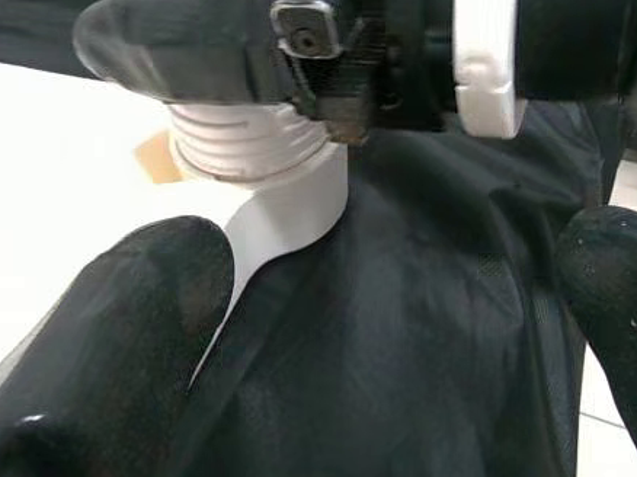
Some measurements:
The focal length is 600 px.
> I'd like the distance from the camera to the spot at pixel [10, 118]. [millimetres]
224 millimetres
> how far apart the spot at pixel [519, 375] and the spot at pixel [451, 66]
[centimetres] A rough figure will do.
9 centimetres
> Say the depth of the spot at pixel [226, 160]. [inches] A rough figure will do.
6 inches
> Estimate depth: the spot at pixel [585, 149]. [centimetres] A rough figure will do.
22 centimetres
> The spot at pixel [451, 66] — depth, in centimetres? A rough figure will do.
11 centimetres
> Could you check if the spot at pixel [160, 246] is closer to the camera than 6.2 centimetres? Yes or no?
No
